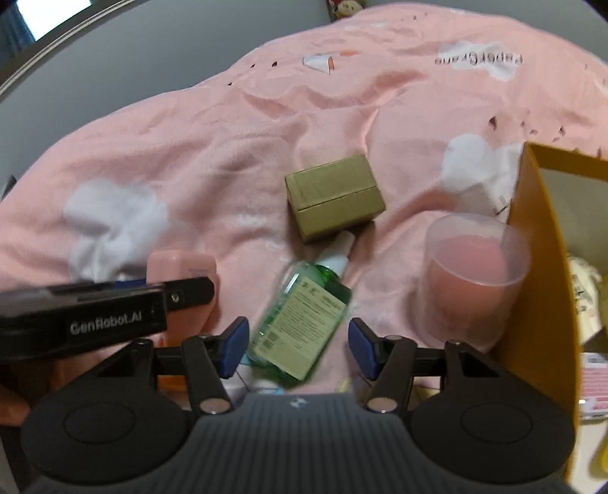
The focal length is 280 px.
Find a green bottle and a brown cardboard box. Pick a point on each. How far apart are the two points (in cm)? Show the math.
Green bottle: pixel (300, 323), depth ≈ 17.8 cm
Brown cardboard box: pixel (334, 198), depth ≈ 18.2 cm
Difference across the image ≈ 8.4 cm
Depth difference = 18.2 − 17.8 = 0.4 cm
Total distance = √(difference across the image² + depth difference²) = √(8.4² + 0.4²) = 8.4 cm
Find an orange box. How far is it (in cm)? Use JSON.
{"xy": [536, 266], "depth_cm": 9.9}
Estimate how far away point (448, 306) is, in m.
0.12
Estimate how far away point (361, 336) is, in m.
0.11
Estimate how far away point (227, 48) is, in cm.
113.3
